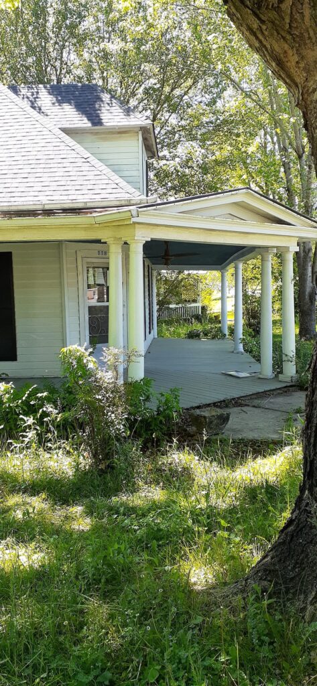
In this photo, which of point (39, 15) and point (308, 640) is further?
point (39, 15)

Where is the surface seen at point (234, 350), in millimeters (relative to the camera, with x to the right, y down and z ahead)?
(2140, 199, 14195)

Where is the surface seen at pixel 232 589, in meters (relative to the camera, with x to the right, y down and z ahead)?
(0.41, 1.36, 2.77)

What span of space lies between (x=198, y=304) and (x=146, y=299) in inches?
511

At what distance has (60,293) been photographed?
958 centimetres

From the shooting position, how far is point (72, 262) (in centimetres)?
964

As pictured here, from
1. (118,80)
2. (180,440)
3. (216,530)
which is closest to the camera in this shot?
(216,530)

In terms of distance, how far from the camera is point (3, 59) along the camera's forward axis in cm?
2447

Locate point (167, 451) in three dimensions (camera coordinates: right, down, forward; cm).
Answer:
(10, 124, 578)

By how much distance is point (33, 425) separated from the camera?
19.5ft

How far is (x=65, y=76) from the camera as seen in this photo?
25.0 meters

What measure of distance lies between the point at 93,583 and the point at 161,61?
76.4 ft

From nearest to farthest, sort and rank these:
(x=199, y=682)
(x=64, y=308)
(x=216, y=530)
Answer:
(x=199, y=682), (x=216, y=530), (x=64, y=308)

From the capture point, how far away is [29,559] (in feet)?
10.8

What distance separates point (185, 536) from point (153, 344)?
42.7 ft

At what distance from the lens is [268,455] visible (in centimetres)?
551

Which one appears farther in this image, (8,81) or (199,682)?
(8,81)

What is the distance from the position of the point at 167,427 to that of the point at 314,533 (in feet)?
13.6

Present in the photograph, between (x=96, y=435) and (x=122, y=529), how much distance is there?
1.47m

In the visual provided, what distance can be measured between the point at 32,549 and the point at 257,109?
1834 centimetres

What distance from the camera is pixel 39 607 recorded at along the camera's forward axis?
2756 mm

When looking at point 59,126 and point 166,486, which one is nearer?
point 166,486

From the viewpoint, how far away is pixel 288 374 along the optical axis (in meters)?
9.64
